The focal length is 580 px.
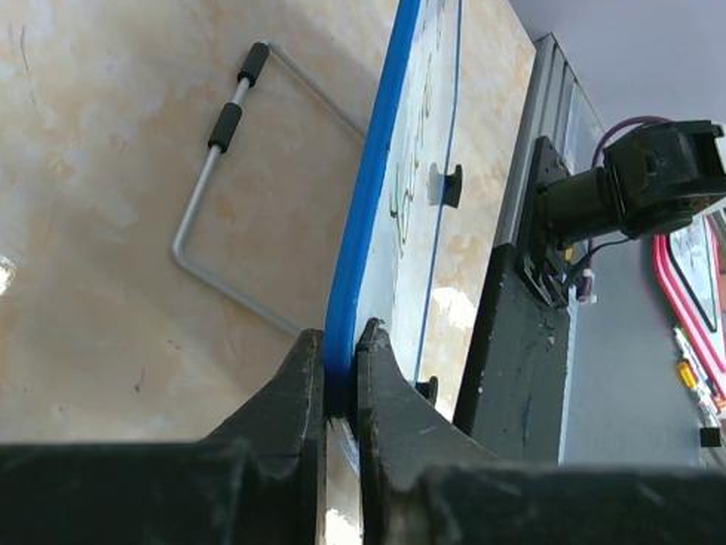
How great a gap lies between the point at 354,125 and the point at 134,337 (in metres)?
0.207

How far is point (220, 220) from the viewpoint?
272mm

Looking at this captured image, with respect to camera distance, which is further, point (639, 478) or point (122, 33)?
point (122, 33)

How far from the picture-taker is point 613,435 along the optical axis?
0.587m

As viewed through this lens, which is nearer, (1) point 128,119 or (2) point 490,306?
(1) point 128,119

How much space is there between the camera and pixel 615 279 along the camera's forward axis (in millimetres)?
705

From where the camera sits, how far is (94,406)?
20.6 centimetres

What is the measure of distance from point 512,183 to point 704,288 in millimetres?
584

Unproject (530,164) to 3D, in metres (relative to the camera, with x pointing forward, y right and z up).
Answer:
(0.568, 0.162, 0.105)

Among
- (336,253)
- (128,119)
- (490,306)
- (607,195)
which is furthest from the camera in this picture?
(607,195)

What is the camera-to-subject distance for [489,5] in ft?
2.020

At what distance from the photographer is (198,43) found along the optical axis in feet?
0.938

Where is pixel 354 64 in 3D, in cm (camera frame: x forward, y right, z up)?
(39.0, -0.6, 14.0)

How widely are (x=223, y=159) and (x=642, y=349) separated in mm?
619

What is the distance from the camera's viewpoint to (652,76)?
74.6 cm

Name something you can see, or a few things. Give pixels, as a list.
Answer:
- bent wire stand (202, 184)

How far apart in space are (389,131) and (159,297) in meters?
0.143

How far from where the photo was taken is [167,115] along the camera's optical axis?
262 millimetres
